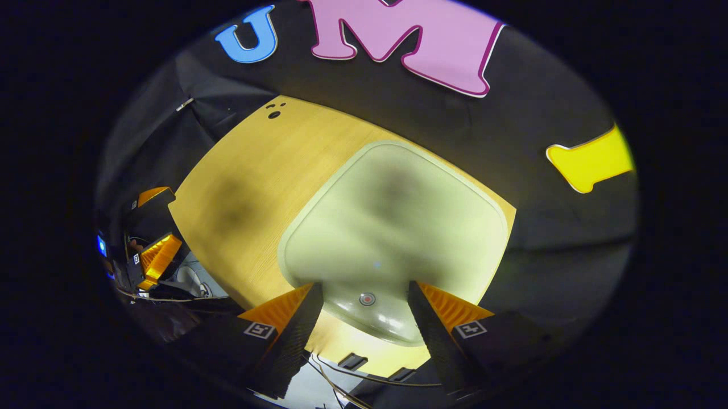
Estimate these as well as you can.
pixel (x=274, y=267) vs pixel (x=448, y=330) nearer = pixel (x=448, y=330)
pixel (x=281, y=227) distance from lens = 0.446m
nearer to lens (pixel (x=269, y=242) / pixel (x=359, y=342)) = pixel (x=359, y=342)
